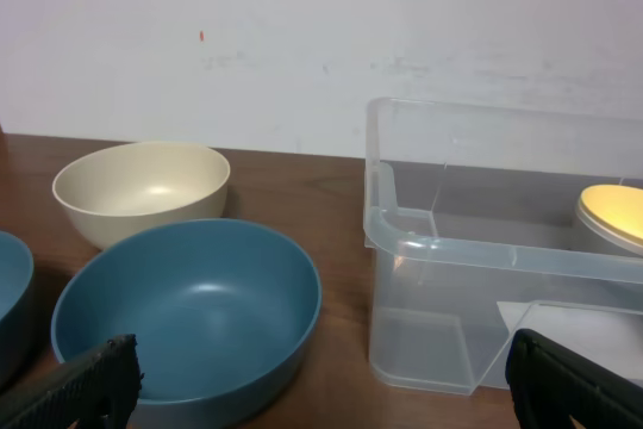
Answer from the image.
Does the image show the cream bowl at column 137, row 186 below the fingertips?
no
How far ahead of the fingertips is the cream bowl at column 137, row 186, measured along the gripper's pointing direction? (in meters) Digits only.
0.361
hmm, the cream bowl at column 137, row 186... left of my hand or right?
left
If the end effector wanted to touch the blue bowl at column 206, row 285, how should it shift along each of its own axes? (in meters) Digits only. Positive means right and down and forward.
(-0.095, 0.131, 0.205)
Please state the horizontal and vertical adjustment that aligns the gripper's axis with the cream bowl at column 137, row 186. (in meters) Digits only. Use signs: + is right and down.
(-0.215, 0.101)
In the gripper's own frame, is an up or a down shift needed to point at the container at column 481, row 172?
down
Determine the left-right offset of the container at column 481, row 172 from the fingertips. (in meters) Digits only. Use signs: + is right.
0.184
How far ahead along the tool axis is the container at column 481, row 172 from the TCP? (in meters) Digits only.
0.337
